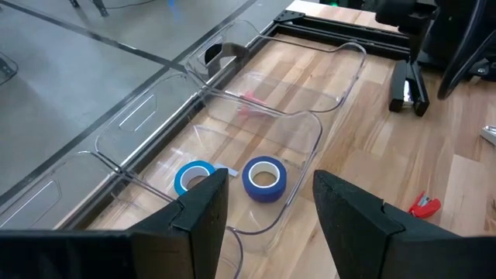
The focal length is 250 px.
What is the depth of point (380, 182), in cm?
35.8
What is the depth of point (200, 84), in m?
0.51
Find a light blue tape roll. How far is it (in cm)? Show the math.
Pixel: (197, 169)
Edges: (174, 185), (207, 162)
Apparent span = sqrt((207 - 174)^2 + (185 - 162)^2) = 40 px
Actual span: about 5.7 cm
Distance = focal length * actual span / apparent span = 250 * 5.7 / 40 = 35.6 cm
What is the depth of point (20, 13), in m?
3.20
